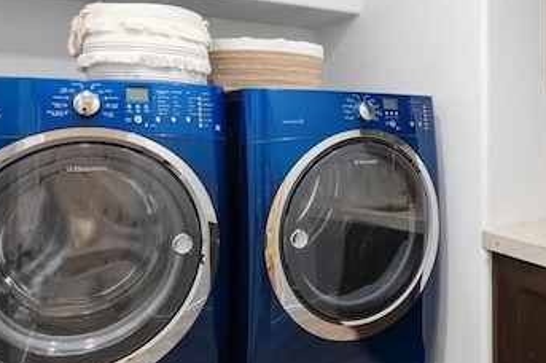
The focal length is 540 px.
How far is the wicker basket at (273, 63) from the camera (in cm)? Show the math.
Edge pixels: (210, 63), (323, 62)
Actual span ~ 37.5 cm
Span in pixels = sqrt((323 - 210)**2 + (63 - 62)**2) = 113 px
Distance = focal length * actual span / span in pixels = 540 * 37.5 / 113 = 179.2 cm
